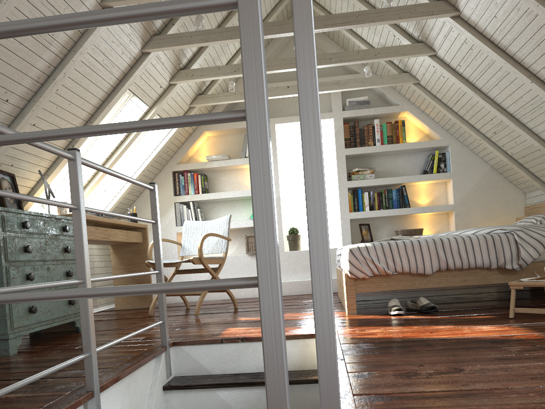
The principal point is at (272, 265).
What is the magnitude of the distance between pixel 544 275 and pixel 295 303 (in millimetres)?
1863

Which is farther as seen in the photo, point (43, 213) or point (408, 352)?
point (43, 213)

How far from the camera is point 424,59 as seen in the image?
3.79m

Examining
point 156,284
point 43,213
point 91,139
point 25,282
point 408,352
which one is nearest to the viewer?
point 156,284

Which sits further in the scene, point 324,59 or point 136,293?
point 324,59

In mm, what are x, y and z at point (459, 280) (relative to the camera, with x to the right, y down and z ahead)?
(1182, 98, 2957)

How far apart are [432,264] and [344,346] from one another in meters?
1.17

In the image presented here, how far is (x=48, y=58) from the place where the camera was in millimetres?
2579

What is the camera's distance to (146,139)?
4.48m

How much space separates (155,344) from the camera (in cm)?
243

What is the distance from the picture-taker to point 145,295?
4.52 m

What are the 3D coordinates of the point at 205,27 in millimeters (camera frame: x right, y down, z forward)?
(-520, -1847, 3643)

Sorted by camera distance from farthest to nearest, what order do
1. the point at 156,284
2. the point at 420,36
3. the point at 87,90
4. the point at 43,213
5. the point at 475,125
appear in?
the point at 475,125
the point at 420,36
the point at 87,90
the point at 43,213
the point at 156,284

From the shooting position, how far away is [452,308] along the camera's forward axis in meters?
2.95

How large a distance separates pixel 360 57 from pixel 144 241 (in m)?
2.52

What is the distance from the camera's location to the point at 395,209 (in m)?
4.75

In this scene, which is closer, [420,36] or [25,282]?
[25,282]

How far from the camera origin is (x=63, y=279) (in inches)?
115

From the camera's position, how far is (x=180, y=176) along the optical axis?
16.3 ft

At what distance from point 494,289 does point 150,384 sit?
9.88 ft

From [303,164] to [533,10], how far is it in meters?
2.58

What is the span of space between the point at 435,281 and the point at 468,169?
2205 mm

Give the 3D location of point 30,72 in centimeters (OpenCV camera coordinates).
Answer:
(-132, -105, 255)
